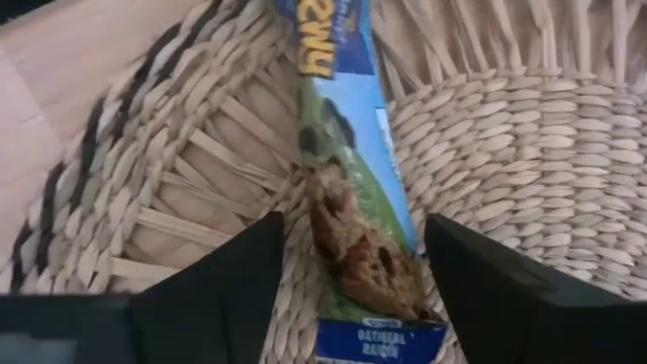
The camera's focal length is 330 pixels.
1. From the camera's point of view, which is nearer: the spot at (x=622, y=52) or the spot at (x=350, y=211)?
the spot at (x=350, y=211)
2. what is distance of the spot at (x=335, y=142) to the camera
8.6 cm
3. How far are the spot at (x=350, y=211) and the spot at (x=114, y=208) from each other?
7.5 cm
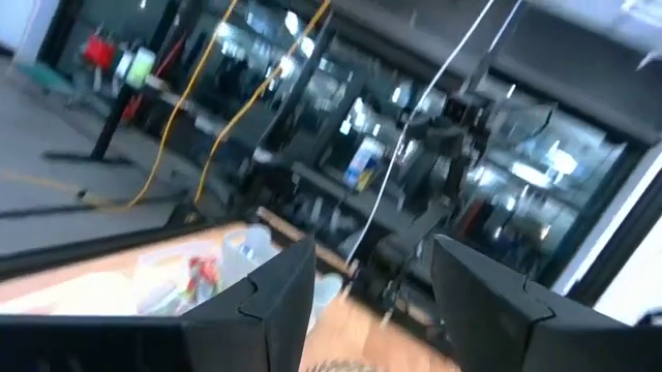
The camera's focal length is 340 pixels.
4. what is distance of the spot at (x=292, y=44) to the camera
342.5 cm
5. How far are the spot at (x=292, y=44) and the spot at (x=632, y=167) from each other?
332.1 cm
